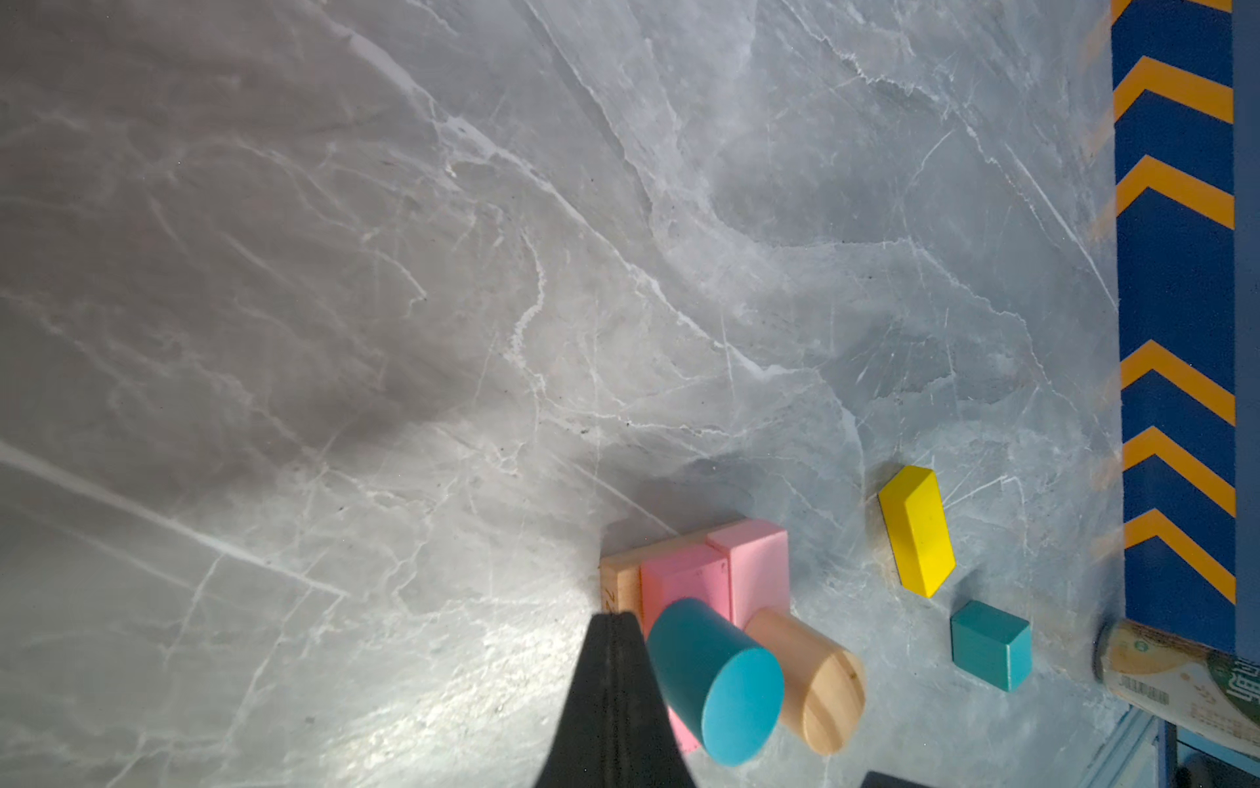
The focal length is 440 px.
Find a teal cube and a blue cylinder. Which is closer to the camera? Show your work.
Teal cube: pixel (991, 635), depth ≈ 26.4 cm
Blue cylinder: pixel (719, 677), depth ≈ 12.0 cm
Compare the depths: 12.0 < 26.4
Closer: blue cylinder
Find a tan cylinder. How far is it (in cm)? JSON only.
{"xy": [824, 674], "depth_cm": 13.8}
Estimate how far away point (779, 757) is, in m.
0.22
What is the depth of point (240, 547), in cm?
11.9
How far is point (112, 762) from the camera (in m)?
0.11
